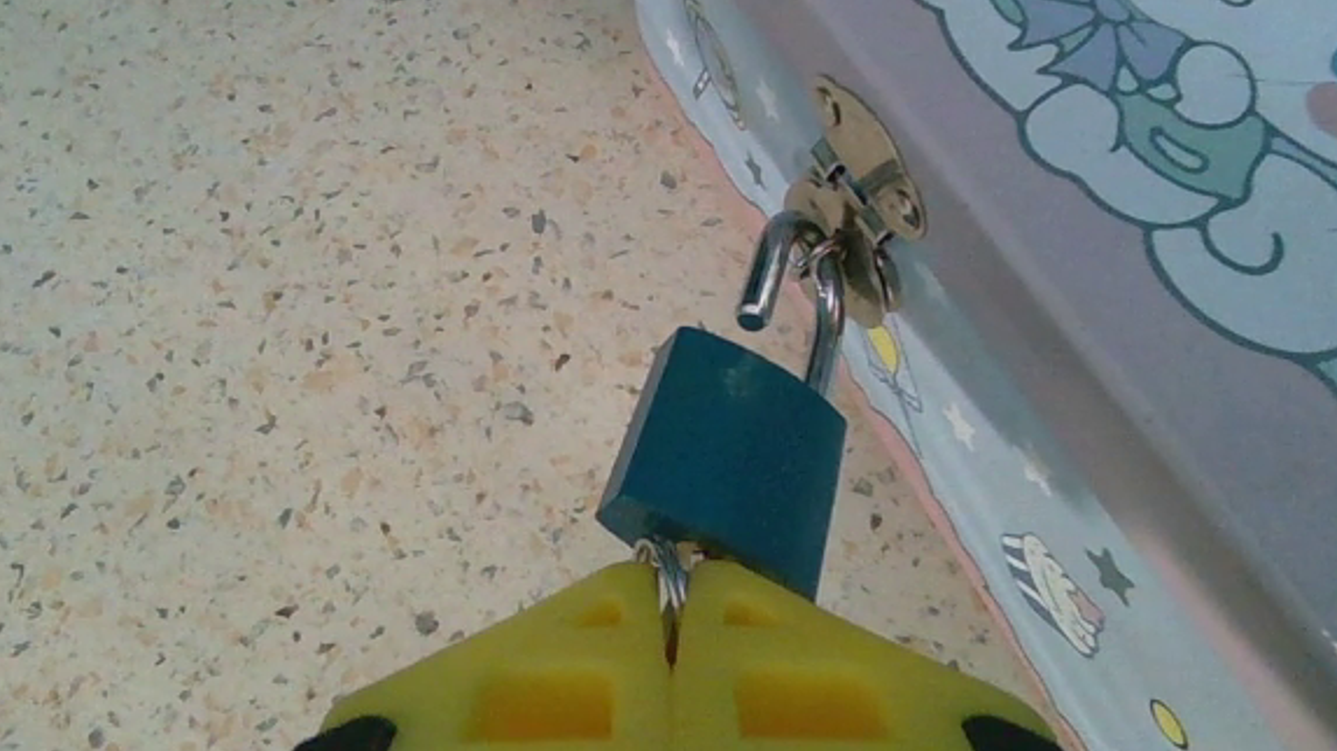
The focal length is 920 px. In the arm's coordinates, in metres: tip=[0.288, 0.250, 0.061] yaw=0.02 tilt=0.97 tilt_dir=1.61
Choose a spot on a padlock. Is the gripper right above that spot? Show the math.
Padlock: pixel (724, 453)
Going straight down, the gripper lands at: (685, 675)
Gap right in the image ≈ 0.006 m
Gap up in the image ≈ 0.016 m
Image right, in the arm's axes = (cos(yaw), sin(yaw)) = (cos(0.02), sin(0.02)) = (1.000, 0.020)
Image up, in the arm's axes = (-sin(yaw), cos(yaw)) = (-0.020, 1.000)
Move = gap right · image right + gap up · image up = 0.006 · (1.000, 0.020) + 0.016 · (-0.020, 1.000) = (0.006, 0.016) m
Goal = tip + move = (0.288, 0.250) + (0.006, 0.016) = (0.294, 0.266) m
Distance to move = √(0.006² + 0.016²) = 0.017 m
Lined up (within 0.02 m)? 0.017 < 0.02, so yes
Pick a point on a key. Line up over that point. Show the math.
Key: pixel (663, 574)
Going straight down, the gripper lands at: (685, 675)
Gap right in the image ≈ -0.001 m
Gap up in the image ≈ 0.003 m
Image right, in the arm's axes = (cos(yaw), sin(yaw)) = (cos(0.02), sin(0.02)) = (1.000, 0.020)
Image up, in the arm's axes = (-sin(yaw), cos(yaw)) = (-0.020, 1.000)
Move = gap right · image right + gap up · image up = -0.001 · (1.000, 0.020) + 0.003 · (-0.020, 1.000) = (-0.001, 0.003) m
Goal = tip + move = (0.288, 0.250) + (-0.001, 0.003) = (0.287, 0.253) m
Distance to move = √((-0.001)² + 0.003²) = 0.003 m
Already lined up (within 0.02 m)? 0.003 < 0.02, so yes
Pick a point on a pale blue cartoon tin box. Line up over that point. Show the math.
Pale blue cartoon tin box: pixel (1125, 64)
Going straight down, the gripper lands at: (685, 675)
Gap right in the image ≈ 0.049 m
Gap up in the image ≈ 0.050 m
Image right, in the arm's axes = (cos(yaw), sin(yaw)) = (cos(0.02), sin(0.02)) = (1.000, 0.020)
Image up, in the arm's axes = (-sin(yaw), cos(yaw)) = (-0.020, 1.000)
Move = gap right · image right + gap up · image up = 0.049 · (1.000, 0.020) + 0.050 · (-0.020, 1.000) = (0.048, 0.051) m
Goal = tip + move = (0.288, 0.250) + (0.048, 0.051) = (0.336, 0.301) m
Distance to move = √(0.048² + 0.051²) = 0.070 m
Already lined up (within 0.02 m)? 0.070 ≥ 0.02, so no
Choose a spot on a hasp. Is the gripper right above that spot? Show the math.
Hasp: pixel (857, 176)
Going straight down, the gripper lands at: (685, 675)
Gap right in the image ≈ 0.023 m
Gap up in the image ≈ 0.048 m
Image right, in the arm's axes = (cos(yaw), sin(yaw)) = (cos(0.02), sin(0.02)) = (1.000, 0.020)
Image up, in the arm's axes = (-sin(yaw), cos(yaw)) = (-0.020, 1.000)
Move = gap right · image right + gap up · image up = 0.023 · (1.000, 0.020) + 0.048 · (-0.020, 1.000) = (0.022, 0.048) m
Goal = tip + move = (0.288, 0.250) + (0.022, 0.048) = (0.310, 0.298) m
Distance to move = √(0.022² + 0.048²) = 0.053 m
Lined up (within 0.02 m)? 0.053 ≥ 0.02, so no
